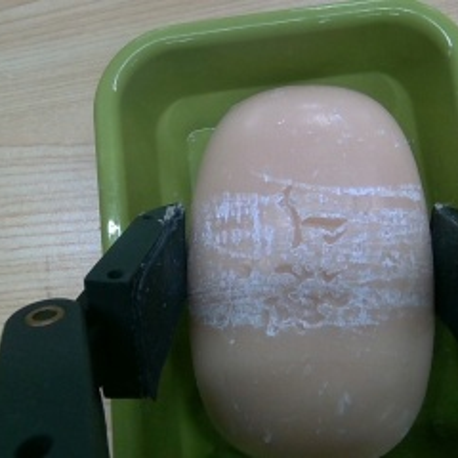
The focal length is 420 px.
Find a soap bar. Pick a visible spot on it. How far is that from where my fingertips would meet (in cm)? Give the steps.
Where the fingertips would meet: at (300, 256), depth ≈ 11.4 cm
Soap bar: at (312, 300), depth ≈ 7.6 cm
Forward = object depth - fingertip depth = 7.6 - 11.4 = -3.8 cm
Right of the fingertips ≈ -0.1 cm
Down from the fingertips ≈ 0.6 cm
Distance = √(forward² + right² + down²) = √((-3.8)² + (-0.1)² + 0.6²) = 3.8 cm
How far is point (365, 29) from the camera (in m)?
0.103
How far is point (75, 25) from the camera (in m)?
0.144
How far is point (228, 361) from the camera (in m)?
0.078
